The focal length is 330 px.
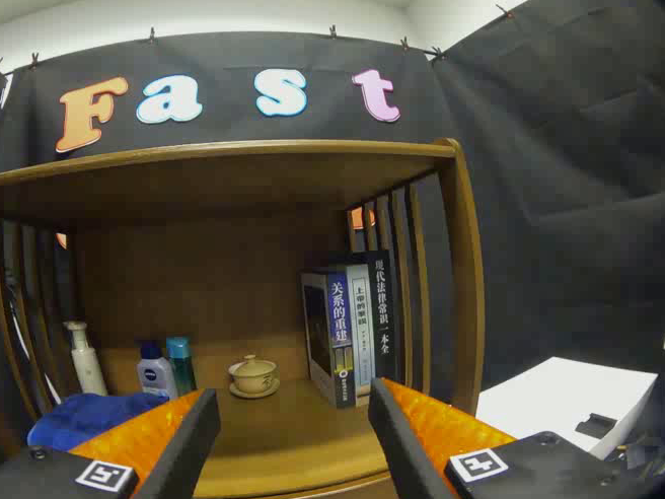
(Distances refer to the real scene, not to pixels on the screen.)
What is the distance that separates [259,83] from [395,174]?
1052 millimetres

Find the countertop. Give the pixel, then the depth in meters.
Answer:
(280,455), 0.347 meters

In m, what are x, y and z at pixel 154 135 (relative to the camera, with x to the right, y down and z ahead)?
(-0.651, -0.495, 1.018)

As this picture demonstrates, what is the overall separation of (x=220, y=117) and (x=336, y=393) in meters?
1.134

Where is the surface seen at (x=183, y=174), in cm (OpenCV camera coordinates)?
(-15.0, -8.8, 30.2)

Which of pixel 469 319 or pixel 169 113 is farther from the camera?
pixel 169 113

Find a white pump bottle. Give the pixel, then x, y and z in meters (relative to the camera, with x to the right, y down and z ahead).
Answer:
(84, 358), at (-0.421, 0.224, 0.413)

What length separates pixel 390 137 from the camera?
51.14 inches

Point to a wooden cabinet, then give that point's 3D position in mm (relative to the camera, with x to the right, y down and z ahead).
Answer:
(462,283), at (157, 46, 368)

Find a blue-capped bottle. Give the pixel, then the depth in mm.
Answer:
(154, 371), 467 mm

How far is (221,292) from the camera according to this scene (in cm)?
59.4

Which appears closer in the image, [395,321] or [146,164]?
[146,164]

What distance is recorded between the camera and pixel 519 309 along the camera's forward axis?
112.8 centimetres

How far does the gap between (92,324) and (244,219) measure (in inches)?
15.78

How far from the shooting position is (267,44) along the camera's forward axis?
1.184 metres

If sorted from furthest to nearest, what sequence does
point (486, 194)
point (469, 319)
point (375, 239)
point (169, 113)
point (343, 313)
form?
point (486, 194)
point (169, 113)
point (375, 239)
point (343, 313)
point (469, 319)

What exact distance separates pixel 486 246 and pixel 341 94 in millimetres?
944

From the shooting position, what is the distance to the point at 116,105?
965mm

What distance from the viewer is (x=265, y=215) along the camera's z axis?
0.611 metres

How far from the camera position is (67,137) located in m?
0.896

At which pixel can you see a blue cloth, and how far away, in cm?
[82,420], 28.2 cm

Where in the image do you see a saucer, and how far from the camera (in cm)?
(254,391), 52.8 cm

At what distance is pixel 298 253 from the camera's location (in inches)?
25.51
